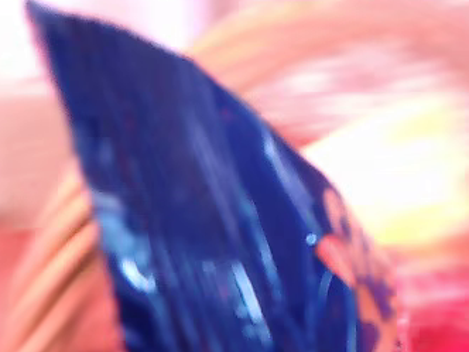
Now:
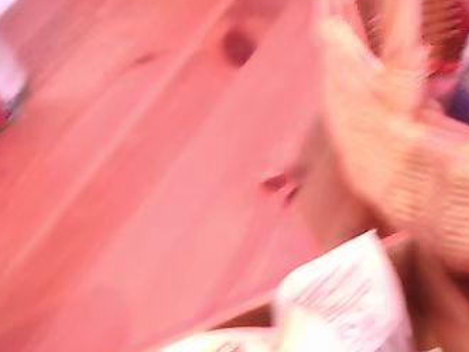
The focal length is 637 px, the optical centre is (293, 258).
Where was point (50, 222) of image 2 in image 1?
out of view
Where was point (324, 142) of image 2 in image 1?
out of view
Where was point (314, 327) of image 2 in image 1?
out of view
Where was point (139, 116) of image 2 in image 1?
out of view
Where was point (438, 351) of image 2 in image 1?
out of view
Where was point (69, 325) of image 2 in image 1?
out of view
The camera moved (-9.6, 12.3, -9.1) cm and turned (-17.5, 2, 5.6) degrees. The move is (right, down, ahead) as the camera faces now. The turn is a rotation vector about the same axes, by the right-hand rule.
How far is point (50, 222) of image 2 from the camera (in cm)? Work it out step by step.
Same point in image 1: out of view, so can't triangulate
Estimated depth ≈ 42.6 cm
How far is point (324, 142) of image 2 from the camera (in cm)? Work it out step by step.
Same point in image 1: out of view, so can't triangulate
Estimated depth ≈ 43.0 cm
